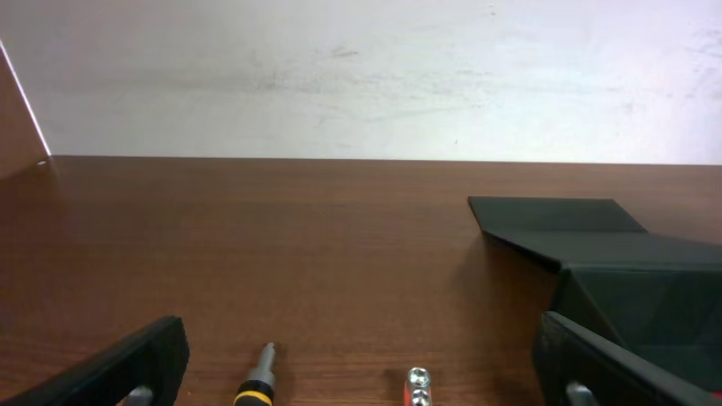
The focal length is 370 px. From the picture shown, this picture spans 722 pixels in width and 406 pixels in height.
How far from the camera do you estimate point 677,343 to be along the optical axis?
0.29 m

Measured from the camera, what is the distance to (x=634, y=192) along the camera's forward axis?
0.54 m

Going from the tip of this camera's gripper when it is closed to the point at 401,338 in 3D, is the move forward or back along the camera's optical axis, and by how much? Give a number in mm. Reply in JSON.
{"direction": "forward", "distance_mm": 215}

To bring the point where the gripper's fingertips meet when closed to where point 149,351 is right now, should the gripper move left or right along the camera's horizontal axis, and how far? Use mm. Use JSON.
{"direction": "left", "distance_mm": 45}

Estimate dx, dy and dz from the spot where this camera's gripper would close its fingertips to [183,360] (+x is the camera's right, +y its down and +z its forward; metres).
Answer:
(-0.045, 0.007, -0.001)

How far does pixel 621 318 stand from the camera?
0.28 metres

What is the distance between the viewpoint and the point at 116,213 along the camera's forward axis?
1.571 ft

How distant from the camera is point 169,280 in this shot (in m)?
0.37

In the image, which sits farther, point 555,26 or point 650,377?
point 555,26

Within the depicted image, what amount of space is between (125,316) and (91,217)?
21.5 cm

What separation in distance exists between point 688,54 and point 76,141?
3.279 ft

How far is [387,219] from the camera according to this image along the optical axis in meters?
0.48

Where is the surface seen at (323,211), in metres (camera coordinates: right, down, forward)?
(-0.052, 0.010, 0.491)

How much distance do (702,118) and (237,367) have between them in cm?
77.3

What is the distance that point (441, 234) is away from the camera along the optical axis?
0.45 metres

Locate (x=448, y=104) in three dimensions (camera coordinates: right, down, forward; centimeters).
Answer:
(13.9, -16.2, 59.3)

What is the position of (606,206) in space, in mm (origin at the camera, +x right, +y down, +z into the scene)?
(336, 4, 500)

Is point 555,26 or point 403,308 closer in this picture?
point 403,308

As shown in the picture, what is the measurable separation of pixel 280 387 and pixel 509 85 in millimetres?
533

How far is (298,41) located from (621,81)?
0.51m

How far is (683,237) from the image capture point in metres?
0.44

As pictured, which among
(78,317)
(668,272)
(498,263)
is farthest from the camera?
(498,263)

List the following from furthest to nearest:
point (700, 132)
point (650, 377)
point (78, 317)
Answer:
point (700, 132) → point (78, 317) → point (650, 377)

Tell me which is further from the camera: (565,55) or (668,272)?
(565,55)

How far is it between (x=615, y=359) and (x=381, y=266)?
329 mm

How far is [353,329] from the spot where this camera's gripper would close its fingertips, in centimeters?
23.5

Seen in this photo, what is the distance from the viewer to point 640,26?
0.53m
